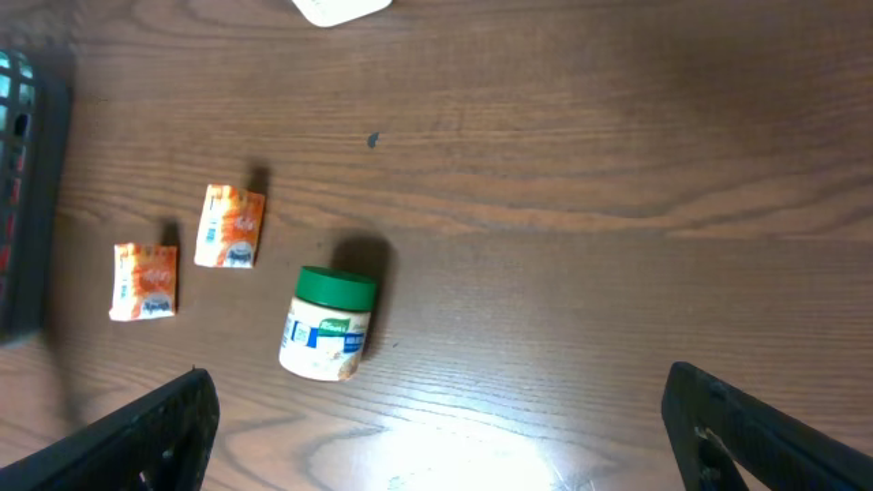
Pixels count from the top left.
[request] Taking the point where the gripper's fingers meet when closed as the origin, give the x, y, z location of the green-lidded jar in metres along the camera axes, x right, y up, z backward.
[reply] (-0.076, -0.006, -0.254)
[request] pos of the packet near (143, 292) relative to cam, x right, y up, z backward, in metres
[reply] (-0.282, -0.048, -0.430)
